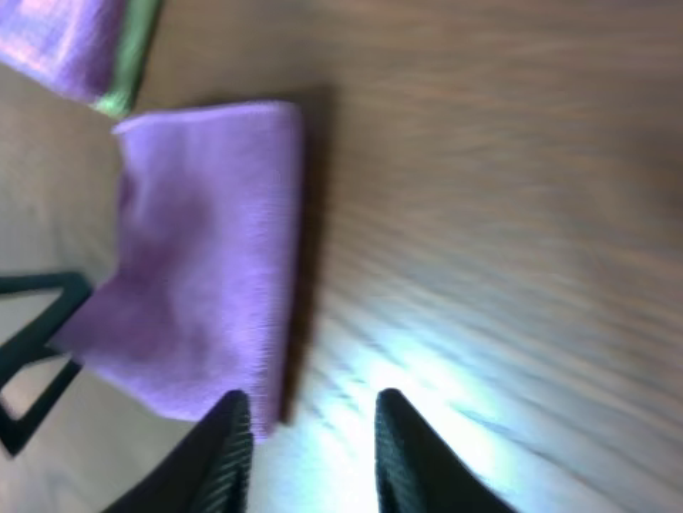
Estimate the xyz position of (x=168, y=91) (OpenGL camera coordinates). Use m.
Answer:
(-0.111, 0.106, -0.288)

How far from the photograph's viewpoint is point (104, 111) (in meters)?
0.34

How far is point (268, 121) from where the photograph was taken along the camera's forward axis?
0.641 feet

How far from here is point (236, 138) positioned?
20.9 cm

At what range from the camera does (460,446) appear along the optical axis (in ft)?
0.59

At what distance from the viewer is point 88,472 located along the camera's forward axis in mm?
352

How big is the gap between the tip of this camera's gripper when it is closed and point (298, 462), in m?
0.15

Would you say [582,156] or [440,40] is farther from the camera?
[440,40]

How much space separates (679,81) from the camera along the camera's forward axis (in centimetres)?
14.1

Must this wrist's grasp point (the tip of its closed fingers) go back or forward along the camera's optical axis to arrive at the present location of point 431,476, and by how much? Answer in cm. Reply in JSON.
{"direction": "back", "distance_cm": 3.0}

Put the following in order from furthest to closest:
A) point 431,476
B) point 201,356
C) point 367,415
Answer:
point 201,356
point 367,415
point 431,476

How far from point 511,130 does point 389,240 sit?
6.2 cm

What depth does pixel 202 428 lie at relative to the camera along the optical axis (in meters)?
0.08

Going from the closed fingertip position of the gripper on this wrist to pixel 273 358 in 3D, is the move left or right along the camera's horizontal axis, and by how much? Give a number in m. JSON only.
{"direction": "left", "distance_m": 0.024}

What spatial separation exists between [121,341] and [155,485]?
194mm

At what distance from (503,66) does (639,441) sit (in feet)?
0.43

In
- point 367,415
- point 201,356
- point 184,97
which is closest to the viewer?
point 367,415

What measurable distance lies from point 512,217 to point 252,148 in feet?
0.37

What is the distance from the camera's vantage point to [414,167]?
18.9 centimetres

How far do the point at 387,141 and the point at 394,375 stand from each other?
9.8 centimetres

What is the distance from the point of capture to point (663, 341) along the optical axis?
0.14 meters

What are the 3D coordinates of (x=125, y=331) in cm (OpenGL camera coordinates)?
(-11.4, -4.0, -23.6)

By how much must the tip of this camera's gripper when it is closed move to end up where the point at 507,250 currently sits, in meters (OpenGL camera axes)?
(0.066, 0.037, -0.074)

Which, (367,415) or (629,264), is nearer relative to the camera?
(629,264)

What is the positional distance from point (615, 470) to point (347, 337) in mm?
106

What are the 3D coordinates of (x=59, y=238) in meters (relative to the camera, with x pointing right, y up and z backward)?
(-0.245, 0.015, -0.383)
